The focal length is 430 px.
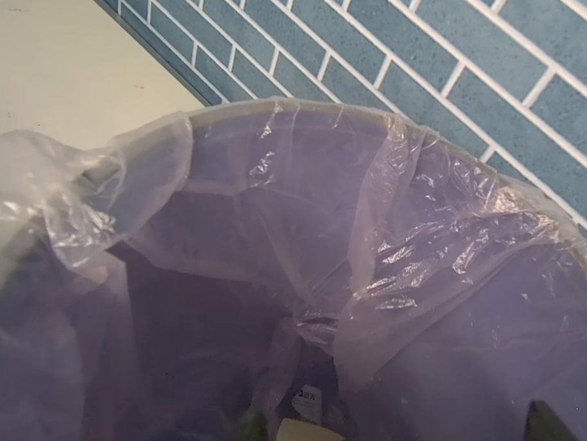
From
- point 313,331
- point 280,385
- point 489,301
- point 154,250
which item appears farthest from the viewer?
point 280,385

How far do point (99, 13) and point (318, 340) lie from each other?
1.784 ft

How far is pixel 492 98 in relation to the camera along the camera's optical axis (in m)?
0.33

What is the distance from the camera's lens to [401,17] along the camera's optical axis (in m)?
0.36

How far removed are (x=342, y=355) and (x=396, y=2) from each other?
0.901 ft

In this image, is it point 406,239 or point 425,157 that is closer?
point 425,157

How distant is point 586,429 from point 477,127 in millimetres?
239

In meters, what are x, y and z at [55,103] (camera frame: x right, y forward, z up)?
(-0.256, 0.534, 0.124)

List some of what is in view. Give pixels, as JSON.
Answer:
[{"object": "clear plastic liner", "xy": [44, 176]}]

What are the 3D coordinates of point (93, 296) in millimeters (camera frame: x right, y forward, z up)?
(-62, 158, -22)

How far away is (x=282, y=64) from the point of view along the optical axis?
1.595 ft

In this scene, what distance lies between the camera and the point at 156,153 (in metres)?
0.16

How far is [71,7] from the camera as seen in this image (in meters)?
0.63

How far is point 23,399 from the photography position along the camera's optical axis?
0.13 meters

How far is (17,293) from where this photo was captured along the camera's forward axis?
0.437 ft

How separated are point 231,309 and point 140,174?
0.15 metres

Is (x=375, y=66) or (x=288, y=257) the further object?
(x=375, y=66)

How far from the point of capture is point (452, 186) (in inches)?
8.61
